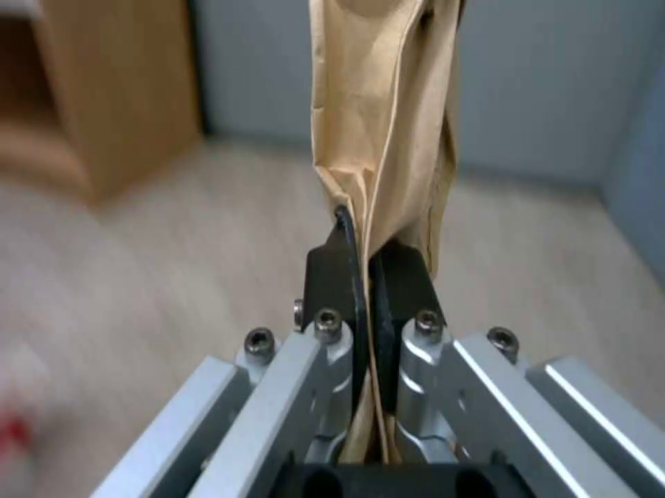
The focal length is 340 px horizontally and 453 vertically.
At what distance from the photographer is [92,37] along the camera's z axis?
547 millimetres

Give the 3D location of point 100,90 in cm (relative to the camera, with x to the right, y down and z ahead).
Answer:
(-39.8, -20.2, 57.2)

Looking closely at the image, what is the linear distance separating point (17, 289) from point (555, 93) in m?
0.91

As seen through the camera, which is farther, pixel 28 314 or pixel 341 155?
pixel 28 314

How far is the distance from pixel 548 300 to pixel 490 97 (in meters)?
0.35

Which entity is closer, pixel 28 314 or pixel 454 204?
pixel 28 314

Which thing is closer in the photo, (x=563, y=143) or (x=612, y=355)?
(x=612, y=355)

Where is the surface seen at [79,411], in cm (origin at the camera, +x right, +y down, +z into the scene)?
(-25.3, 12.2, 33.3)

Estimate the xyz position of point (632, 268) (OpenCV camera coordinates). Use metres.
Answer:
(0.473, 0.024, 0.529)

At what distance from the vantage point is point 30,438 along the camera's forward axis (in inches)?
12.36

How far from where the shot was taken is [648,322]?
446 mm

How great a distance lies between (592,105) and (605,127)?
43mm

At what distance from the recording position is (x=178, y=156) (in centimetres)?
75.7

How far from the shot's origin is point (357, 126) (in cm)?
13.2

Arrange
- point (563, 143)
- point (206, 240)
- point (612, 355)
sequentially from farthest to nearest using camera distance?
point (563, 143)
point (206, 240)
point (612, 355)

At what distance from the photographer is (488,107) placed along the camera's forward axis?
26.98 inches

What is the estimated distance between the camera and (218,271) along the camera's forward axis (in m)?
0.49

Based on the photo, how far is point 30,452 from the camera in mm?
305

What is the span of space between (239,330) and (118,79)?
0.45m

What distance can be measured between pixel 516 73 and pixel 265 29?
523 mm

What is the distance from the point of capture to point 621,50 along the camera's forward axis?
23.32 inches

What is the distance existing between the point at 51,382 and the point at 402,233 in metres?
0.41

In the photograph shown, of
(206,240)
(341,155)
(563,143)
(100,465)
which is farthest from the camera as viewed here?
(563,143)
